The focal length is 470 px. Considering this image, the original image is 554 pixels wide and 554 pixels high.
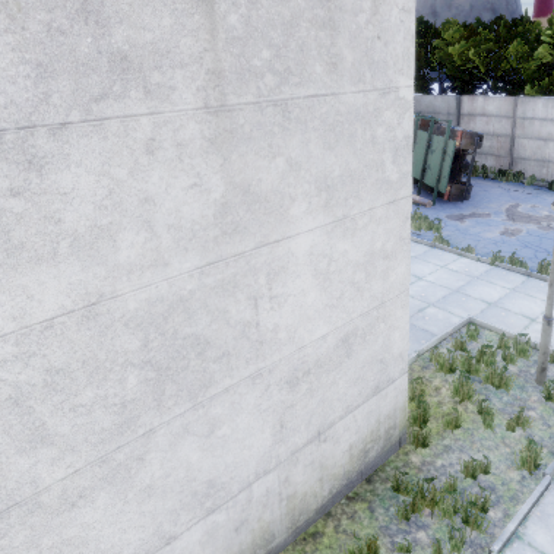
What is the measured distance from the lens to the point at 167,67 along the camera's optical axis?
3452 millimetres

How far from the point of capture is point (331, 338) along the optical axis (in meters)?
5.65

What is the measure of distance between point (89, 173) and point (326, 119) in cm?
234

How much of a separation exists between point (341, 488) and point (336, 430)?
0.99 m

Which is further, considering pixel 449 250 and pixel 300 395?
pixel 449 250

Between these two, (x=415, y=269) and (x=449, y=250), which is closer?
(x=415, y=269)

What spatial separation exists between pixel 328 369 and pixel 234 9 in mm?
4042

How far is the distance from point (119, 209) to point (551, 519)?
641cm

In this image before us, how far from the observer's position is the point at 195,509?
5110 millimetres

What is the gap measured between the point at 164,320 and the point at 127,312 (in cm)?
35

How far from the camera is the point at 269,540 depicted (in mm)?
6032

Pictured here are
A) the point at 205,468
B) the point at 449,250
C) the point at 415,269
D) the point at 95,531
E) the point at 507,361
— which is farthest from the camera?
the point at 449,250

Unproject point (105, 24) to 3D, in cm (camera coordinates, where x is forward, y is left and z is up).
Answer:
(310, 118, 176)

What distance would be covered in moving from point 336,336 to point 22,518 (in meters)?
3.31

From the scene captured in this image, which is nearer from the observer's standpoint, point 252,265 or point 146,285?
point 146,285

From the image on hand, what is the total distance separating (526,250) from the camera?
530 inches

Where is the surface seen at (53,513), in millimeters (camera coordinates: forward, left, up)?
(4147, 1726, -1800)

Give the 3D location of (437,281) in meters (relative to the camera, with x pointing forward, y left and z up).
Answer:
(12.16, -4.26, -0.05)

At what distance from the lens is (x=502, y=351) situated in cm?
930

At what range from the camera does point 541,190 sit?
1874cm

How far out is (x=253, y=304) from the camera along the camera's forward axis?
474 cm

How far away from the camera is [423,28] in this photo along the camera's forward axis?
91.9 feet

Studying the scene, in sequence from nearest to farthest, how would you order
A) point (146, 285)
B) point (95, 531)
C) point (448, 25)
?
1. point (146, 285)
2. point (95, 531)
3. point (448, 25)
